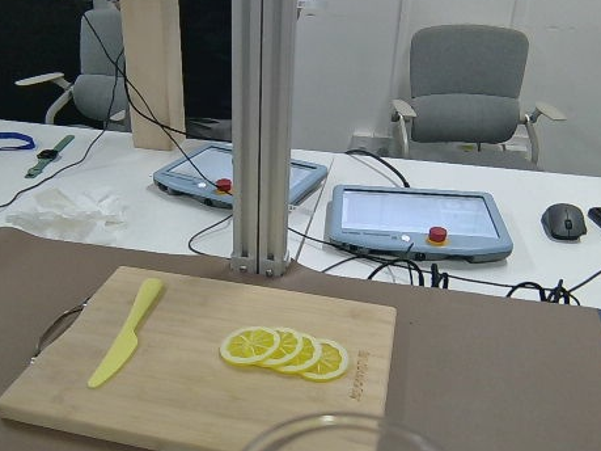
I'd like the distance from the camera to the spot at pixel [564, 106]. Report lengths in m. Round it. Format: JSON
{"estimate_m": 2.4}
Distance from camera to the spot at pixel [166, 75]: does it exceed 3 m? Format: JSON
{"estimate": false}
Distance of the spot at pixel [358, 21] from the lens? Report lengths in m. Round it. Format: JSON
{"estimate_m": 2.4}
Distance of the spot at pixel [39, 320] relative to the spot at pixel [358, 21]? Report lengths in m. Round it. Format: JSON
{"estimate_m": 2.1}
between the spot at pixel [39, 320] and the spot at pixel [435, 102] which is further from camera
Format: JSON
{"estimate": "spot at pixel [435, 102]"}
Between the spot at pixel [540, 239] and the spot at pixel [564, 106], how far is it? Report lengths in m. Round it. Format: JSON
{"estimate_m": 1.6}
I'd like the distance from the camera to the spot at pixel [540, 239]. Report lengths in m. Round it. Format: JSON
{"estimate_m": 1.1}
